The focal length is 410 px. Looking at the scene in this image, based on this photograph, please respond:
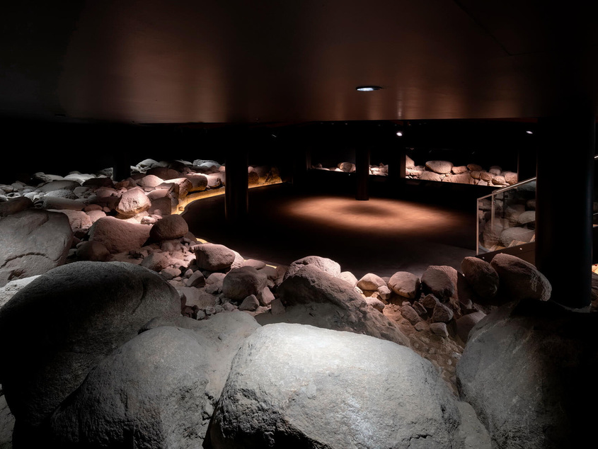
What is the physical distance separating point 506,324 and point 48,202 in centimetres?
838

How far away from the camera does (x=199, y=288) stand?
16.8 feet

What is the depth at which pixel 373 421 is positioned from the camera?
1706 millimetres

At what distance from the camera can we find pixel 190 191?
13.0 m

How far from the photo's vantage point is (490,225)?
7.30m

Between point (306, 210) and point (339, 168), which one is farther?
point (339, 168)

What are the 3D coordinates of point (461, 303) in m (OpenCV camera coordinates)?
(2.07, 1.01, 5.29)

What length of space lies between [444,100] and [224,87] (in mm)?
2016

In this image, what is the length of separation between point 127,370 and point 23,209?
6.71 m

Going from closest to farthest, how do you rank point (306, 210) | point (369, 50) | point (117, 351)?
1. point (369, 50)
2. point (117, 351)
3. point (306, 210)

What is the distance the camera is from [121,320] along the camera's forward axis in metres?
2.71

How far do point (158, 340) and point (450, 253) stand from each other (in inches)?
256

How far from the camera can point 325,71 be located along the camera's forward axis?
231cm

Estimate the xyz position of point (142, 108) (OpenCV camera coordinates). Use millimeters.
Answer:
(-1951, -1441, 5021)

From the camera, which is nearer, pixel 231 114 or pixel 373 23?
pixel 373 23

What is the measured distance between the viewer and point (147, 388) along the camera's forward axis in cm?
202

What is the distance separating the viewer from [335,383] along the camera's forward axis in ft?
5.98

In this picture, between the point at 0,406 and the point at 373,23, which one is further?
the point at 0,406

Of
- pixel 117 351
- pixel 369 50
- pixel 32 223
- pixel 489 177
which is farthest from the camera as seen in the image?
pixel 489 177

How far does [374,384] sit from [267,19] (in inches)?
61.1

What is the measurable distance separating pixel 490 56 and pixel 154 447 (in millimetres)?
2401

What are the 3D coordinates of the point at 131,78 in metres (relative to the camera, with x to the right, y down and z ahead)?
(-1.09, -0.95, 2.63)

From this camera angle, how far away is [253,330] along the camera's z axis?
9.43 feet
